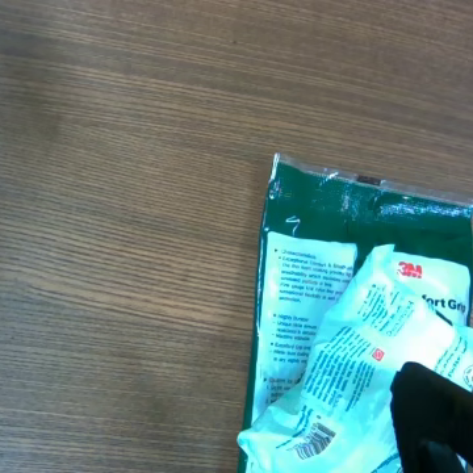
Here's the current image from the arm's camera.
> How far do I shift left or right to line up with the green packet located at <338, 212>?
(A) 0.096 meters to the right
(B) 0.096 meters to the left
(A)
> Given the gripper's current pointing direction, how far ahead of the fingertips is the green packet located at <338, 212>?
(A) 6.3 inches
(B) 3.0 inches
(A)
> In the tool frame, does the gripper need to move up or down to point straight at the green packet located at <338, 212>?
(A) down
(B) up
(A)
